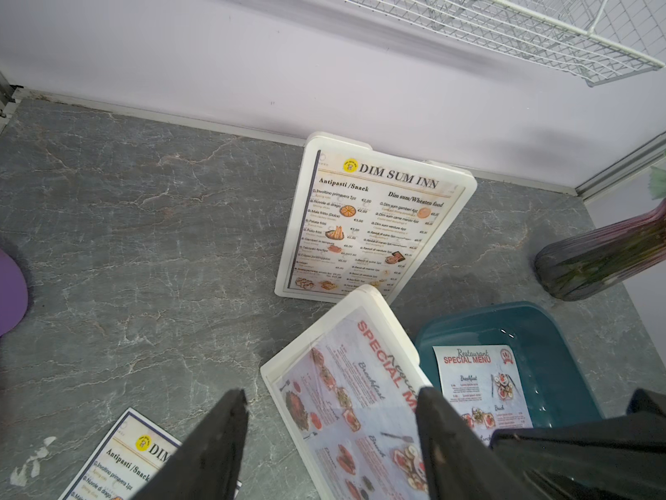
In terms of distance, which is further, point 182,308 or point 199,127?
point 199,127

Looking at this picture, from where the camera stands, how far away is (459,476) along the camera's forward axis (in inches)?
2.69

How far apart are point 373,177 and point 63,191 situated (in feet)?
1.327

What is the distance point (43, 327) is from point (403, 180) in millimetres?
406

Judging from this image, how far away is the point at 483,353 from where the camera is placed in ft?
1.433

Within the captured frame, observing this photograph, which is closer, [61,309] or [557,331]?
[61,309]

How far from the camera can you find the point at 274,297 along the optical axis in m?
0.383

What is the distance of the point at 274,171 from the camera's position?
0.468 meters

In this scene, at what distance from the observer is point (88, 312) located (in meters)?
0.313

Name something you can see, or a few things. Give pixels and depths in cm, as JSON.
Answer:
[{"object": "DIM SUM INN menu", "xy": [373, 221], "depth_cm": 29.9}, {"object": "back holder", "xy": [338, 141], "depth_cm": 23.2}, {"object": "SPECIAL MENU sheet", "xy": [338, 390], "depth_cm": 24.3}]

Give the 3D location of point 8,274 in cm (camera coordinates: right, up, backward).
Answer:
(-35.5, -2.5, -29.7)

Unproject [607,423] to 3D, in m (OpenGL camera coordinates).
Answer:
(0.120, -0.071, -0.127)

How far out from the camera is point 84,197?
1.189 ft

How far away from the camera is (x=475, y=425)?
0.387 m

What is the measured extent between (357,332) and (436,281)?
1.036 ft

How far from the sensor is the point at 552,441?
0.129 metres

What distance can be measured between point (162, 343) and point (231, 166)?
263mm

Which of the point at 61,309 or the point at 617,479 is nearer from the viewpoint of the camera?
the point at 617,479
